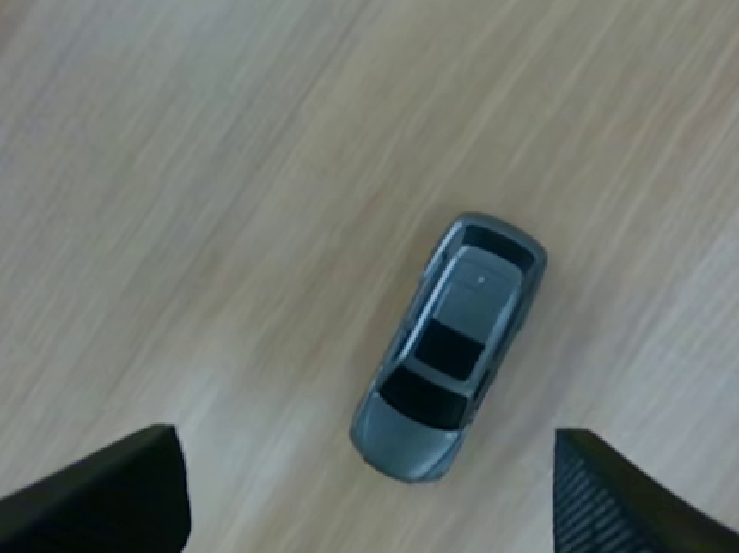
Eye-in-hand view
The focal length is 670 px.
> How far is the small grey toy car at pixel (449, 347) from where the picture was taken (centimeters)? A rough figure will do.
The small grey toy car at pixel (449, 347) sits about 15cm away.
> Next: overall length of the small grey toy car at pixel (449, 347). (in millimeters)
That's around 68mm.
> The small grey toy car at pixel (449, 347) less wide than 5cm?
yep
